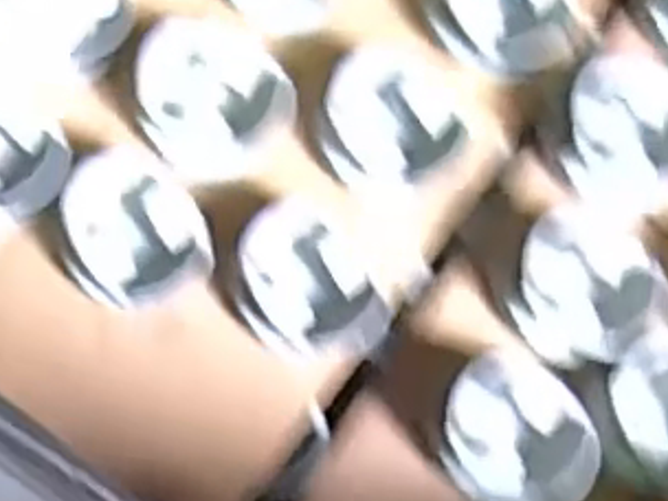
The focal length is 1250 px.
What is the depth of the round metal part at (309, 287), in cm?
68.8
